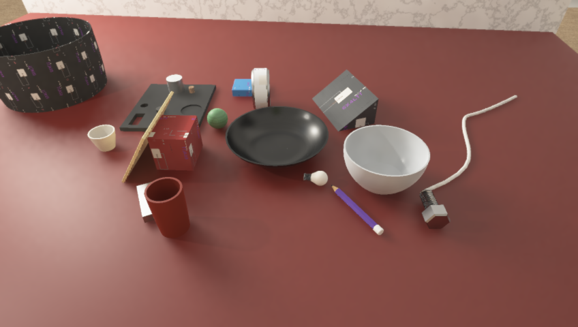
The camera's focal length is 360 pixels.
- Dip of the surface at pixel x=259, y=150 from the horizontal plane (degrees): 0
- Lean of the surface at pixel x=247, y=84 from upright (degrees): 90
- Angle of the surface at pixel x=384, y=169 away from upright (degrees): 90
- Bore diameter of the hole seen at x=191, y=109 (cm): 4
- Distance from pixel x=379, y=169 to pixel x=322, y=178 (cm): 11
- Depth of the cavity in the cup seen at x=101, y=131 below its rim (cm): 3
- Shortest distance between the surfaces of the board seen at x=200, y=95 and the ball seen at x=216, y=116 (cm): 2
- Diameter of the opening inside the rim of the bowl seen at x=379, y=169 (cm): 12
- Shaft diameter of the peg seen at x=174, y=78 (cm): 3
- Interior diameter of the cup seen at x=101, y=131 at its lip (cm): 4
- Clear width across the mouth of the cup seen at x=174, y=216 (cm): 4
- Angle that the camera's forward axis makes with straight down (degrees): 50
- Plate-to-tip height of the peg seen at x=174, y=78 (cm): 3
